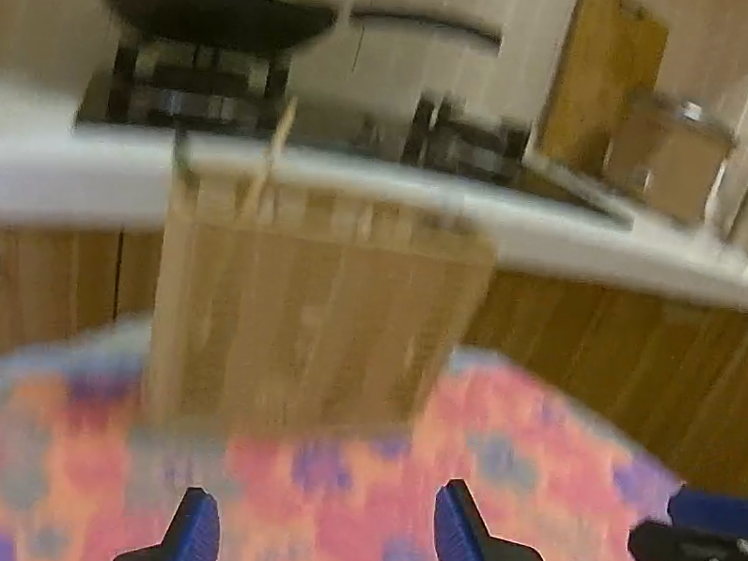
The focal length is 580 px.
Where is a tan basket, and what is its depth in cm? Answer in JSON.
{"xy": [305, 305], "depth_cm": 30.0}
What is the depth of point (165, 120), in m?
0.53
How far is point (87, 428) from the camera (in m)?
0.31
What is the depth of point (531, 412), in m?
0.46
